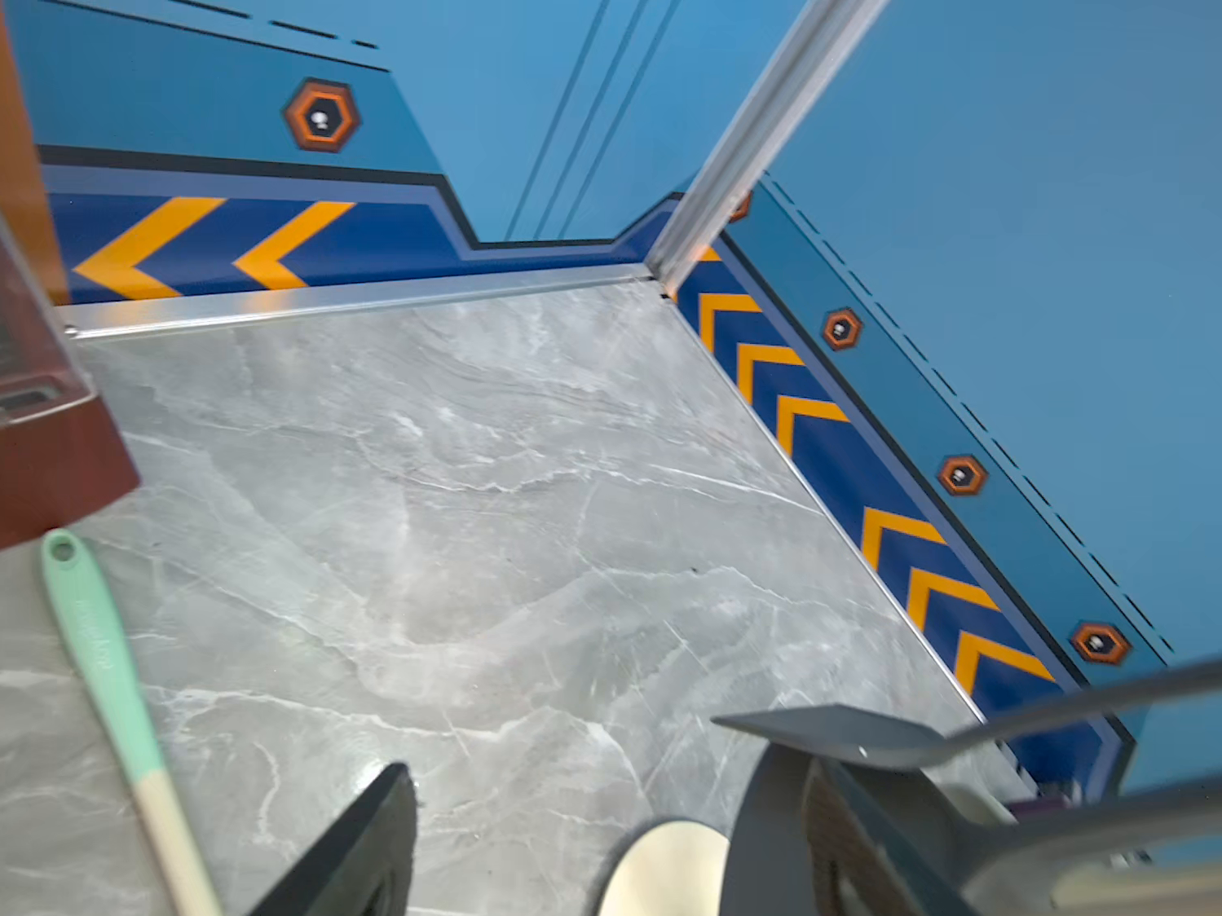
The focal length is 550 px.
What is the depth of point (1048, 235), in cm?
49.2
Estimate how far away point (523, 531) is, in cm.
39.3
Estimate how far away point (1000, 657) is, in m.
0.62
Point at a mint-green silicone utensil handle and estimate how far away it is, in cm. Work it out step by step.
Location: (73, 579)
Opposite edges: (55, 529), (144, 776)
Size in pixels = √((144 − 55)² + (776 − 529)²) = 263 px
Actual size ≈ 11.7 cm
Depth = focal length × actual size ÷ size in pixels = 550 × 11.7 ÷ 263 = 24.5 cm
